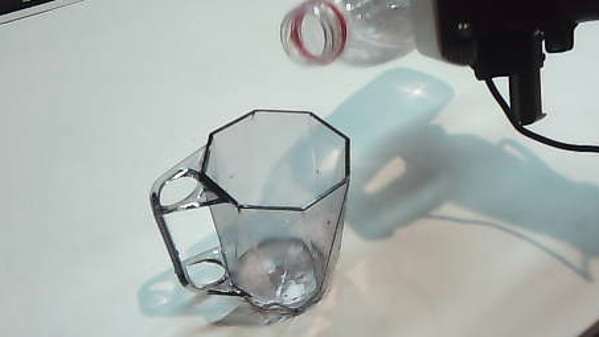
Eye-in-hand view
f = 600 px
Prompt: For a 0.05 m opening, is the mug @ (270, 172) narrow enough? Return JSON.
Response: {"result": false}

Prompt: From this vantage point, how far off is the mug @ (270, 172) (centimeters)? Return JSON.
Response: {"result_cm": 35}

